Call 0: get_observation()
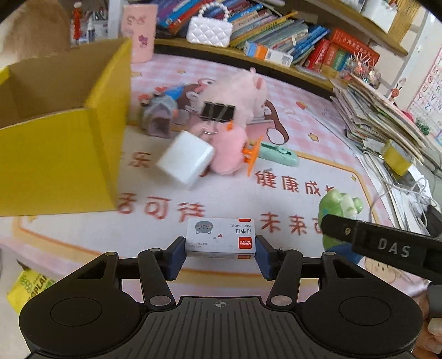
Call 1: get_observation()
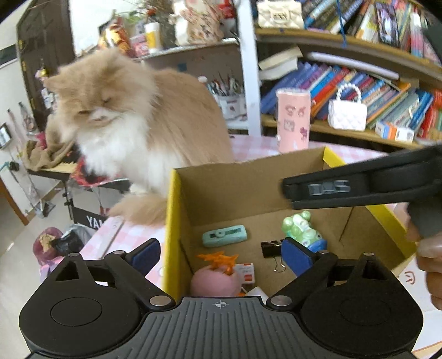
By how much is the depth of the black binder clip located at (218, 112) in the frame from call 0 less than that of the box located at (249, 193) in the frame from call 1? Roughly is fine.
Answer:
74 mm
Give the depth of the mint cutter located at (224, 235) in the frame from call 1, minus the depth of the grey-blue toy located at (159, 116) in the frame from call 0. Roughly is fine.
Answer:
62 mm
